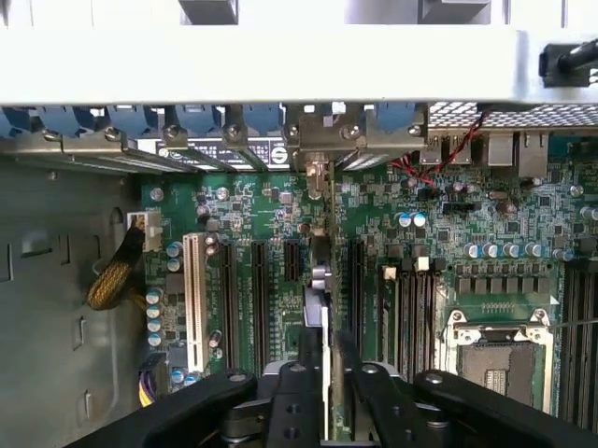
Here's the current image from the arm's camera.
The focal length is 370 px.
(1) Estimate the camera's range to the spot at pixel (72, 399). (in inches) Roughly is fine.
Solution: About 7 inches
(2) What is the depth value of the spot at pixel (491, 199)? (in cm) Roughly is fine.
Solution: About 23 centimetres
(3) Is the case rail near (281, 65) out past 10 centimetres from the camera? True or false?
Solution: False
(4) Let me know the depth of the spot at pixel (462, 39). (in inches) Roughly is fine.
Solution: About 3 inches
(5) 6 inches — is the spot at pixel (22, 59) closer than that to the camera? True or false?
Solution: True
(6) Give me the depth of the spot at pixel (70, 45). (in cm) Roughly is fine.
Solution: About 8 centimetres
